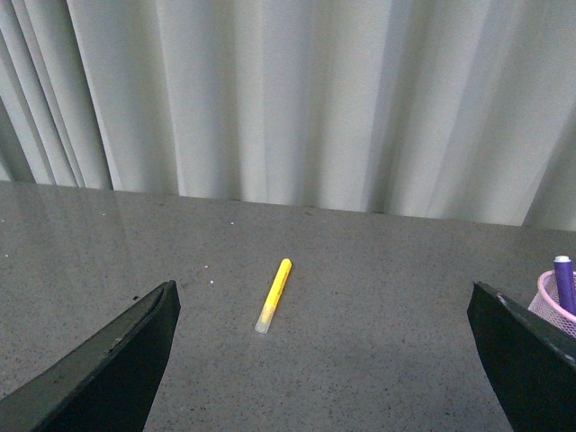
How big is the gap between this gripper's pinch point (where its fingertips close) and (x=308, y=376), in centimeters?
31.4

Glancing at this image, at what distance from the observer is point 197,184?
697 millimetres

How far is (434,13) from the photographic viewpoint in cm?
52.3

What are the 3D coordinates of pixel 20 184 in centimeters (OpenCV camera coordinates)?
(-55.2, -7.7, 73.2)

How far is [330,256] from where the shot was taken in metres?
0.563

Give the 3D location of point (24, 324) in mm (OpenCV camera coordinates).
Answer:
(-314, 123, 424)

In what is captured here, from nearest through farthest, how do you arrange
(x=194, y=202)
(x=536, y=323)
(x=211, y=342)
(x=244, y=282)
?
(x=536, y=323), (x=211, y=342), (x=244, y=282), (x=194, y=202)

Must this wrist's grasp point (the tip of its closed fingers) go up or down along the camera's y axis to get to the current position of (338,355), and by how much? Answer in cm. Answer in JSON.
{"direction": "down", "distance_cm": 13.1}

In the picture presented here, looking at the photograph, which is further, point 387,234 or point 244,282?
point 387,234

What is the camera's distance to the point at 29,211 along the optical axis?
25.35 inches

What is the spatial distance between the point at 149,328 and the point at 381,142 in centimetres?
60.1

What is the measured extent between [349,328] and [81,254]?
1.352 feet

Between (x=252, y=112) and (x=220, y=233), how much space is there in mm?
213

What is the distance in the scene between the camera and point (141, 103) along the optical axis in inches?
25.17

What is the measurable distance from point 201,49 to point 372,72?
270mm

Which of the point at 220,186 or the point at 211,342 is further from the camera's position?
the point at 220,186

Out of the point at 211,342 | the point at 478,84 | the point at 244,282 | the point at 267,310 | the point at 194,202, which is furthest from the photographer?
the point at 194,202

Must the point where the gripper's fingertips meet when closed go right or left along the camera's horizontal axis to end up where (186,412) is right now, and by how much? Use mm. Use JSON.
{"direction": "left", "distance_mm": 106}

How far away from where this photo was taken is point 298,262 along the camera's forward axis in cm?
54.8

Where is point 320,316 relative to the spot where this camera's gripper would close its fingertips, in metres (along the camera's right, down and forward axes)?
(0.032, 0.099, 0.353)

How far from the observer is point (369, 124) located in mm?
591

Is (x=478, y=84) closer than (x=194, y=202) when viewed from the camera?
Yes

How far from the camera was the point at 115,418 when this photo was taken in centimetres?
7.1

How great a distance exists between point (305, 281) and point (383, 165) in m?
0.286

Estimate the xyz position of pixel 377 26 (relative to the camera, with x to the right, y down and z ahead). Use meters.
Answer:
(0.128, -0.279, 0.510)

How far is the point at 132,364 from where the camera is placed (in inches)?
3.00

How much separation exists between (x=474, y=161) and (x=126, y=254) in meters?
0.610
